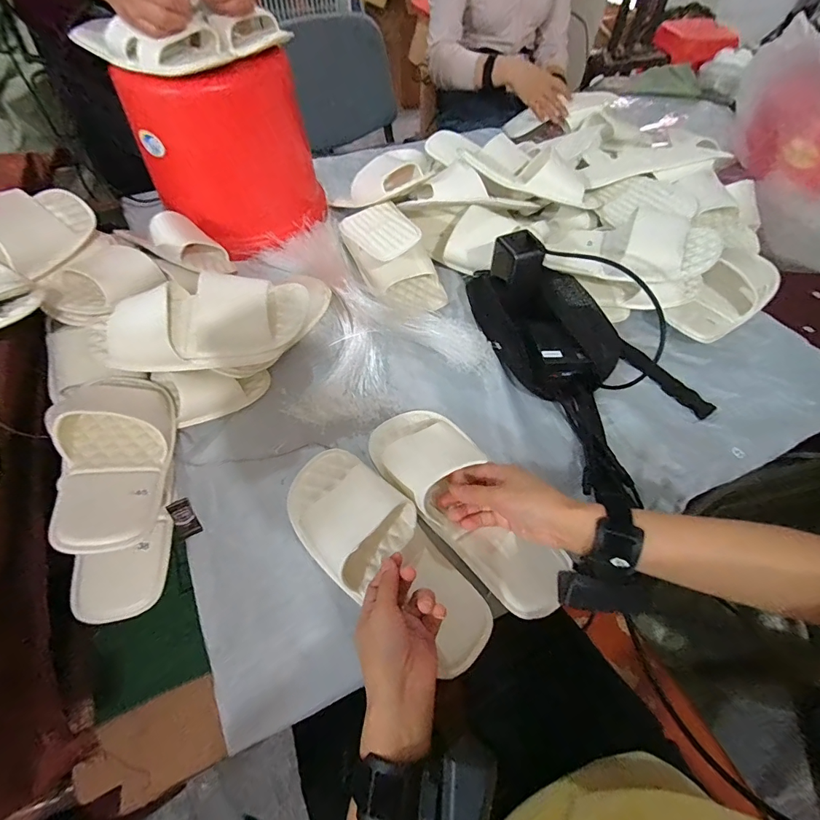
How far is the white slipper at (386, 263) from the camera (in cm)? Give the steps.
Edge pixels: (370, 206), (416, 312)
True size across the line of sight ≈ 17.9 cm
Size in pixels = √((416 - 370)² + (312 - 206)²) = 116 px
Focal length ≈ 410 px
Depth = focal length · true size / size in pixels = 410 · 17.9 / 116 = 63.3 cm
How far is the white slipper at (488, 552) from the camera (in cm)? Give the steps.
Edge pixels: (387, 420), (559, 606)
True size across the line of sight ≈ 27.4 cm
Size in pixels = √((559 - 387)² + (606 - 420)²) = 253 px
Depth = focal length · true size / size in pixels = 410 · 27.4 / 253 = 44.4 cm
